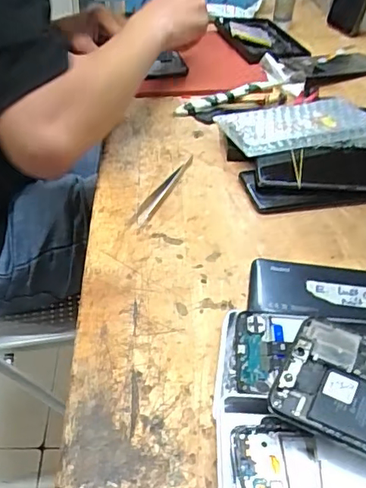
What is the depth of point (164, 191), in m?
0.548
